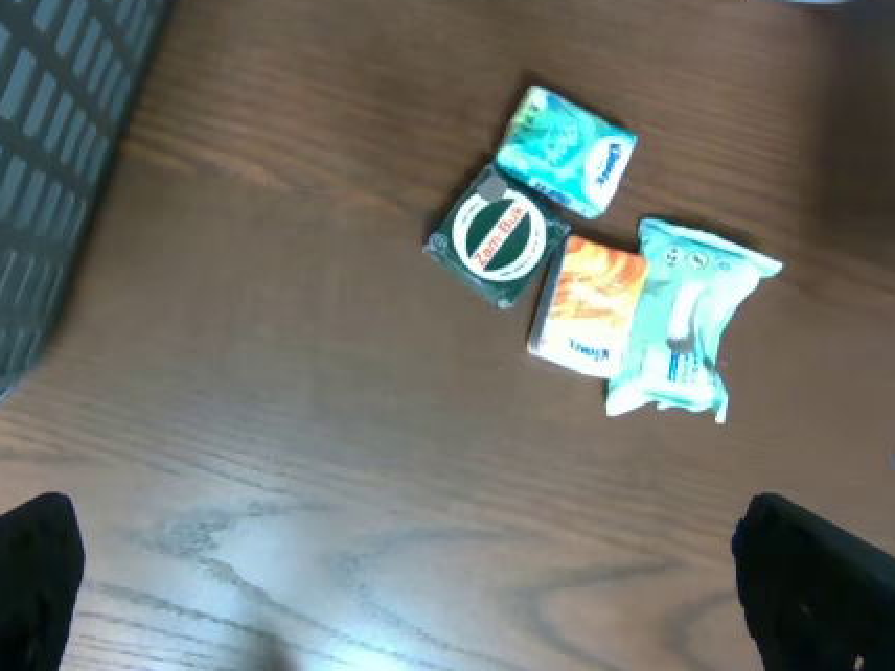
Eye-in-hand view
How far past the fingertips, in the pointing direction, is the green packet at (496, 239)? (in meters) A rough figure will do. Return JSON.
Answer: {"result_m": 0.31}
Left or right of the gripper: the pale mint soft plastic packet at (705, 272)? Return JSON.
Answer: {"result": "right"}
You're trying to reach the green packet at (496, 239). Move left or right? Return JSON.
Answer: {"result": "right"}
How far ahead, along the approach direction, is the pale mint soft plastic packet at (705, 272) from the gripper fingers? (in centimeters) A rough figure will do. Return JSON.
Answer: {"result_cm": 29}
